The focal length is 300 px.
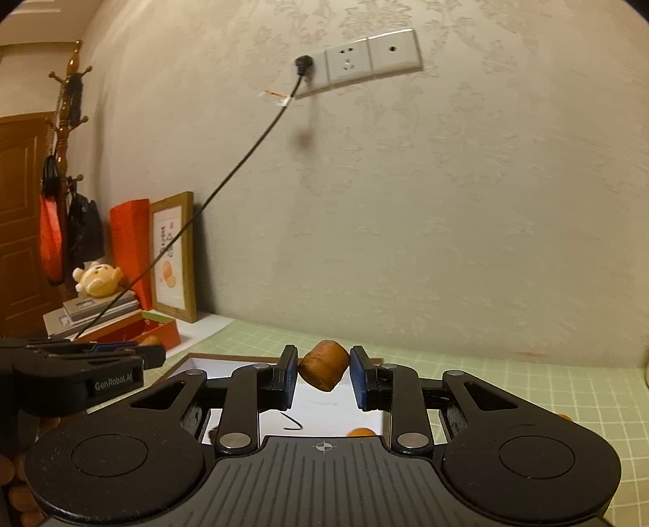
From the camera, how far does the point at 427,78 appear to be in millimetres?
396

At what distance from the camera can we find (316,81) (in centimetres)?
48.9

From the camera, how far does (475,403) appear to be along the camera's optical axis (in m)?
0.07

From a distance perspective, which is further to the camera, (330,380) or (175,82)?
(175,82)

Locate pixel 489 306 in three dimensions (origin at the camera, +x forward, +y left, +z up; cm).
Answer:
(44.6, -27.2, -4.5)

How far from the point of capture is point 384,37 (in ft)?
1.30

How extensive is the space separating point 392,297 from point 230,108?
56.8 centimetres

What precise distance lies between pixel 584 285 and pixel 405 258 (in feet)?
1.04

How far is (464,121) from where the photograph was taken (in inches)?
15.38

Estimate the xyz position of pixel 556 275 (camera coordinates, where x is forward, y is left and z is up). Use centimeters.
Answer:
(37.3, -36.3, 0.7)

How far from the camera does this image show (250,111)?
23.29 inches

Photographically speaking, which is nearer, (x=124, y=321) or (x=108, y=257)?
(x=124, y=321)

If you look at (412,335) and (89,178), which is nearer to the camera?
(412,335)

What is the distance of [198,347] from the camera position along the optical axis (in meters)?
0.59

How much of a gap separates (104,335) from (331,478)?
77.3 cm

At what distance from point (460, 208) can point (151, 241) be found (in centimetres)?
87.1

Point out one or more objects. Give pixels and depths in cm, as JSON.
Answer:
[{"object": "box", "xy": [331, 413], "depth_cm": 37.5}]

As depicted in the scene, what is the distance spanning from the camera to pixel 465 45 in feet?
1.12
